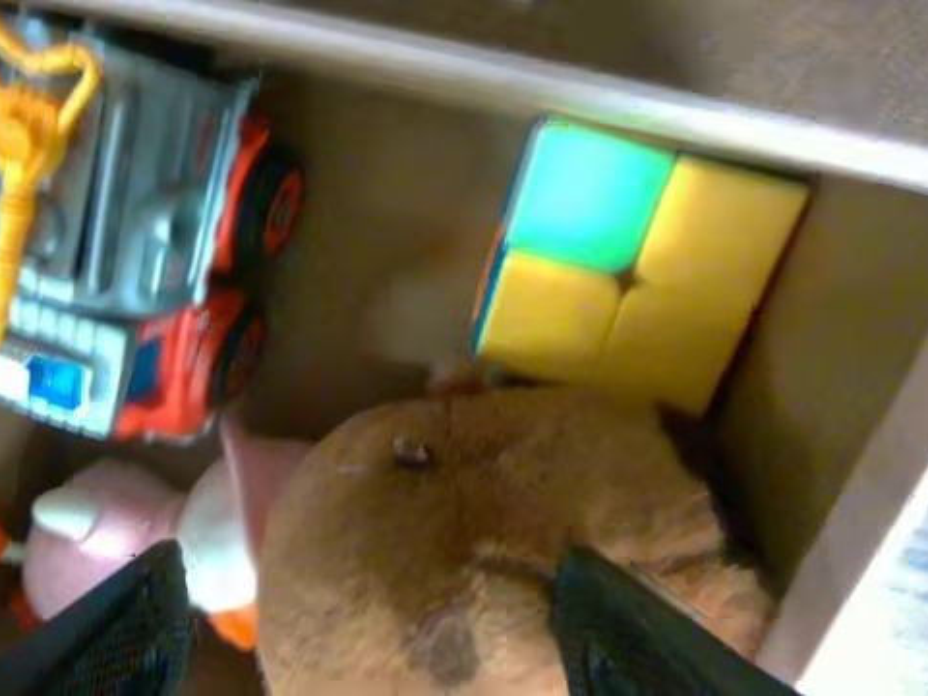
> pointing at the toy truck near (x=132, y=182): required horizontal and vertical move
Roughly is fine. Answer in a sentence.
Slide 5 cm left and 5 cm up.
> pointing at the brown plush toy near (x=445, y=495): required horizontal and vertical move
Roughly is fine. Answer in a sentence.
Slide 1 cm right and 0 cm up.
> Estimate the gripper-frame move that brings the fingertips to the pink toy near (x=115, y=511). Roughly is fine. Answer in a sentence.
Go 7 cm left, 4 cm down and 7 cm forward.
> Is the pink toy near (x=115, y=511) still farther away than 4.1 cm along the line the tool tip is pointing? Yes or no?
yes
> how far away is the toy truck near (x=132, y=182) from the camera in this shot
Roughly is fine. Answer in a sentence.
I'd estimate 12 cm.
